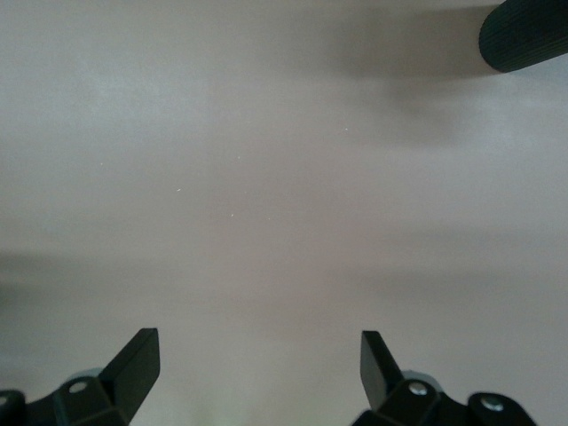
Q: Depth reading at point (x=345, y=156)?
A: roughly 54.3 cm
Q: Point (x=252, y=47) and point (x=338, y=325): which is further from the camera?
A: point (x=338, y=325)
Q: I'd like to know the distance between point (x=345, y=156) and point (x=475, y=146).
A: roughly 20.4 cm
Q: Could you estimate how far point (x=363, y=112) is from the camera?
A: roughly 53.0 cm
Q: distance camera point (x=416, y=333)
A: roughly 59.8 cm
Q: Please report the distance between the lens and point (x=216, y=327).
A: roughly 60.5 cm
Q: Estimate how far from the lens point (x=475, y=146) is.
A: roughly 53.6 cm
